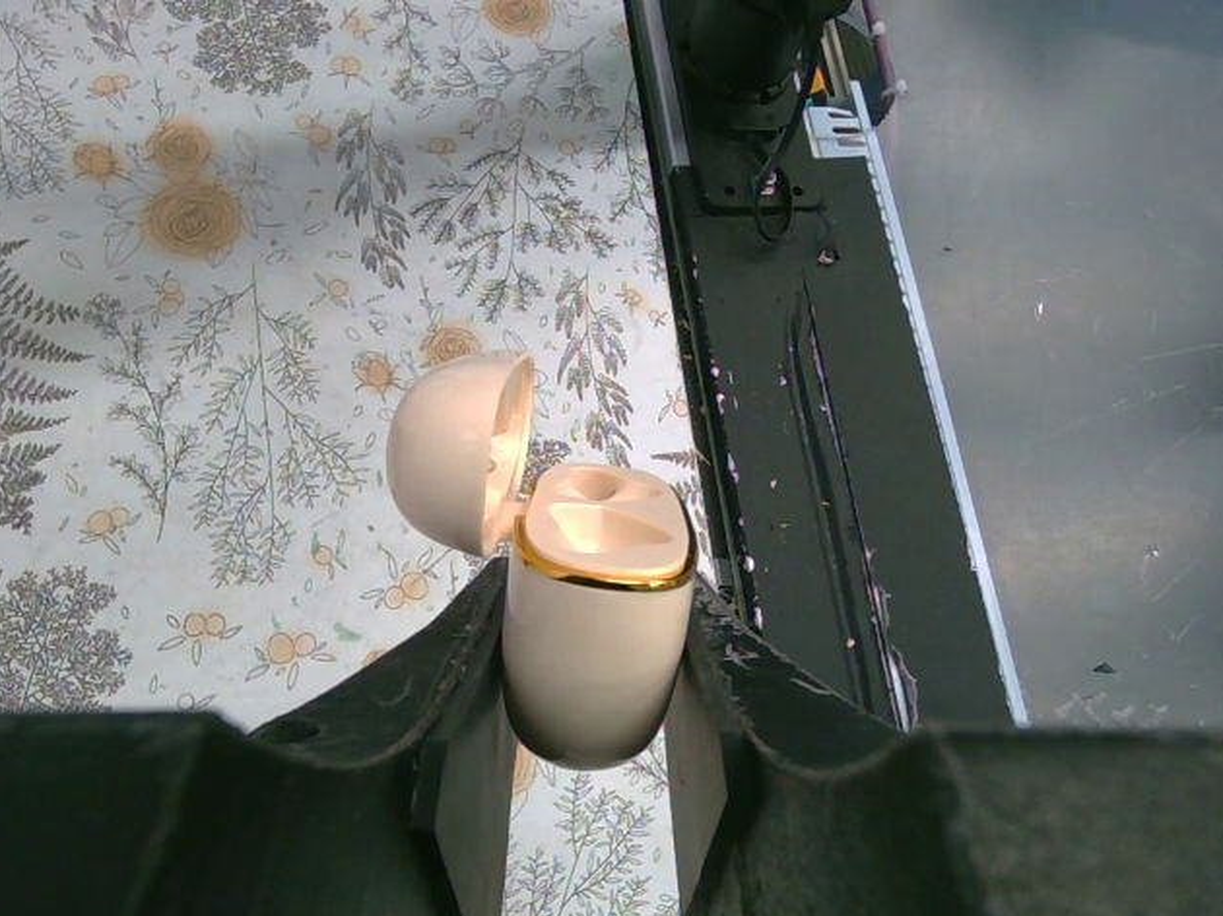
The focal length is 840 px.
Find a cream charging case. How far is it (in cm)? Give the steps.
Position in the image: (596, 532)
Edges: (461, 357), (657, 729)
Apparent size = sqrt((657 - 461)^2 + (729 - 357)^2) = 420 px
True size ≈ 5.1 cm
Depth = focal length * true size / apparent size = 840 * 5.1 / 420 = 10.2 cm
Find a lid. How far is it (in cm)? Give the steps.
Position in the image: (459, 435)
Edges: (443, 544), (470, 356)
Apparent size = sqrt((470 - 443)^2 + (544 - 356)^2) = 190 px
True size ≈ 2.2 cm
Depth = focal length * true size / apparent size = 840 * 2.2 / 190 = 9.7 cm
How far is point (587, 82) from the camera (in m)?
0.471
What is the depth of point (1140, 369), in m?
0.480
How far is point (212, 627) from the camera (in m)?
0.350
